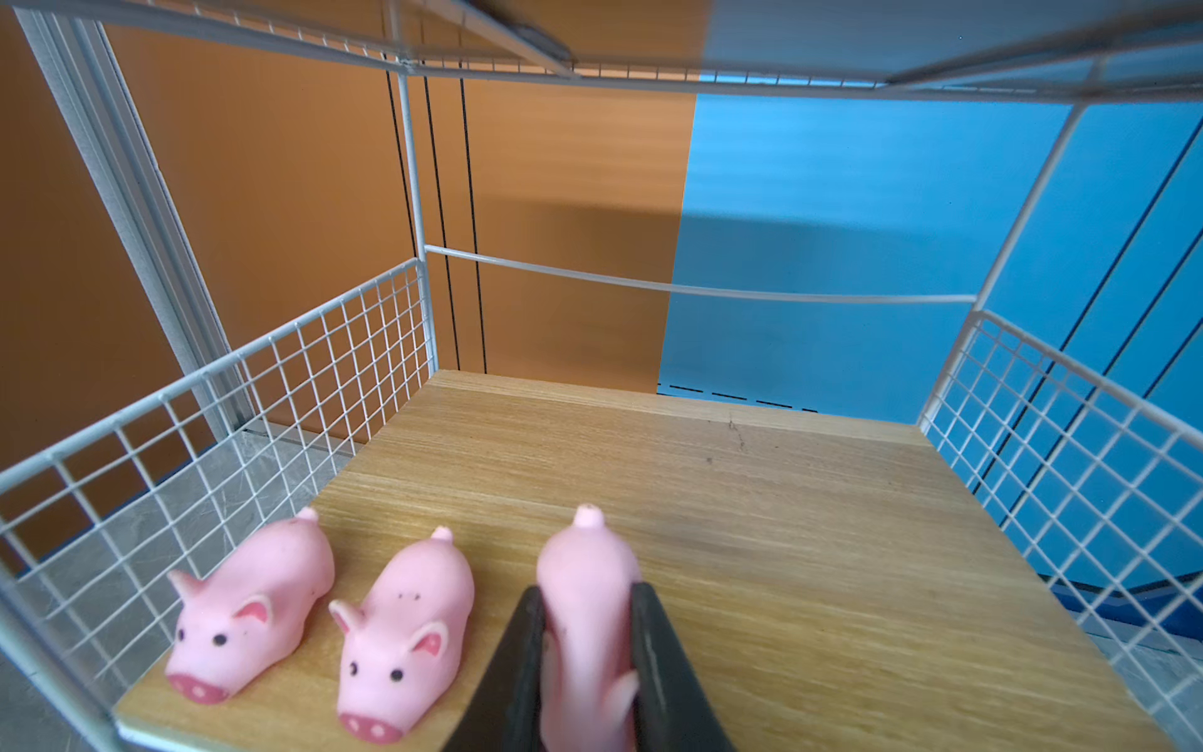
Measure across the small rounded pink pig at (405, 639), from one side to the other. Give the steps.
Physical span ≈ 3.3 cm
Edges: (369, 590), (444, 692)
Apparent span = √((444 − 369)² + (692 − 590)²) = 127 px
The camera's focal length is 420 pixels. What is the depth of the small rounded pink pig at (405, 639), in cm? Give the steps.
Distance from the camera = focal length × physical span / apparent span = 420 × 3.3 / 127 = 10.9 cm
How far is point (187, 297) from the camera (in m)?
0.54
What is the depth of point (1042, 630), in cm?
14.1
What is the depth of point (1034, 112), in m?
0.29
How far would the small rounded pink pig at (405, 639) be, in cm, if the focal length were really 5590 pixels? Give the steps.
Distance from the camera = focal length × physical span / apparent span = 5590 × 3.3 / 127 = 145.3 cm
